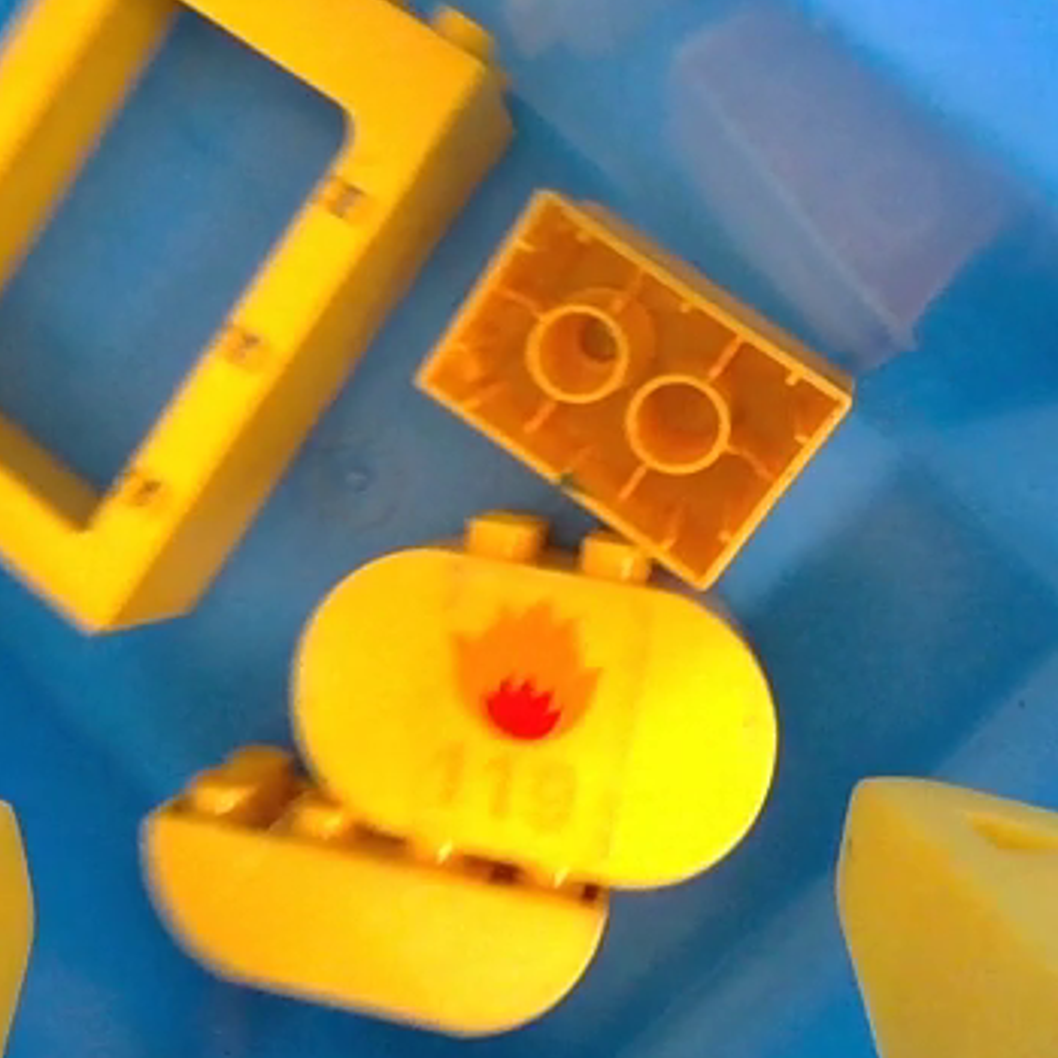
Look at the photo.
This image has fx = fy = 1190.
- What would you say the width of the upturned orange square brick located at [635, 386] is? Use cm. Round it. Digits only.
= 3
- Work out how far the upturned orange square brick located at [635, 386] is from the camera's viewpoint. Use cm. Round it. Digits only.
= 15
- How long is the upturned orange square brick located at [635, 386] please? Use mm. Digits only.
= 46
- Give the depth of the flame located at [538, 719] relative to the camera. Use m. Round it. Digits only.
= 0.15
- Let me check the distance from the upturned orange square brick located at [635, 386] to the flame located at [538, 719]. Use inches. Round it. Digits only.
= 2
